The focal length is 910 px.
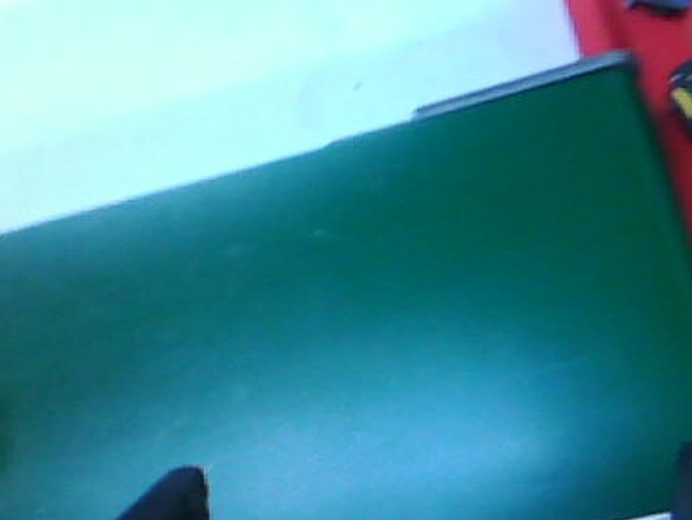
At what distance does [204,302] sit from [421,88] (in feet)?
0.473

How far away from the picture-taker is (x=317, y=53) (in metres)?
0.419

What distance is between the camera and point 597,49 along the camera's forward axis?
1.148 ft

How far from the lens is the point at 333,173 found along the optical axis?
322mm

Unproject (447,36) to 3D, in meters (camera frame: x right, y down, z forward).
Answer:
(0.045, -0.099, 0.405)

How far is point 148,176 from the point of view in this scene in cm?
42.4

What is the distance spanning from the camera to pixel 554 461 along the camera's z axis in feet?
0.911

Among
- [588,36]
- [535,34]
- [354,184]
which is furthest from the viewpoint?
[535,34]

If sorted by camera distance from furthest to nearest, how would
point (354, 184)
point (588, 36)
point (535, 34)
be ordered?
point (535, 34)
point (588, 36)
point (354, 184)

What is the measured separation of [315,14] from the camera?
425 mm

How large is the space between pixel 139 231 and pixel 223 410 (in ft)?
0.239

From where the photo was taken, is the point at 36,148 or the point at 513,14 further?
the point at 36,148

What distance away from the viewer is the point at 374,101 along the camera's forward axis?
40.6 centimetres

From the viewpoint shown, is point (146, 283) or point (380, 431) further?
point (146, 283)

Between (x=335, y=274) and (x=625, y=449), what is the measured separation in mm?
111

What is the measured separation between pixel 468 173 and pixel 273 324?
84 mm

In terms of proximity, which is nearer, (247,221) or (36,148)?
(247,221)

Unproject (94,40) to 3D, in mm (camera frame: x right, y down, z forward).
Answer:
(-117, -103, 452)

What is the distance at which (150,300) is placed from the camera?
1.077 ft

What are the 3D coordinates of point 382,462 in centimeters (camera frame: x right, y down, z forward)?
(1.2, 6.5, 29.2)

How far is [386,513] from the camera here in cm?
28.7

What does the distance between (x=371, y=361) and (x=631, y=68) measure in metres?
0.133

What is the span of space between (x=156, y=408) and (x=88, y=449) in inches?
1.04
